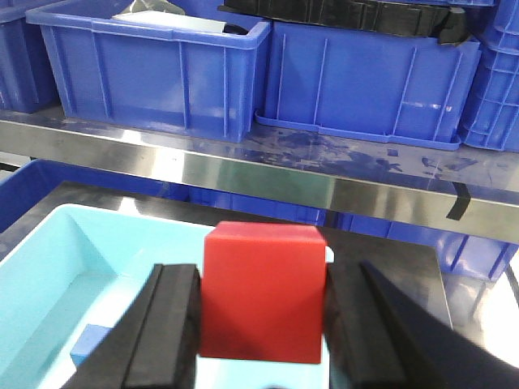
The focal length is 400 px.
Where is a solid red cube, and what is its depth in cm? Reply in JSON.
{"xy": [263, 292], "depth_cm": 10.8}
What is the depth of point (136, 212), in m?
0.623
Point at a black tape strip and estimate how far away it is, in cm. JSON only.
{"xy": [460, 202], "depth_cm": 53.6}
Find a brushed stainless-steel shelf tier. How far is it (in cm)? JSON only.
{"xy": [324, 165], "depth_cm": 58.3}
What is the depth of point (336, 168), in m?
0.575
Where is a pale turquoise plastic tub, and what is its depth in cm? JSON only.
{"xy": [48, 268], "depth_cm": 44.4}
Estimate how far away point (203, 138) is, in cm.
63.8
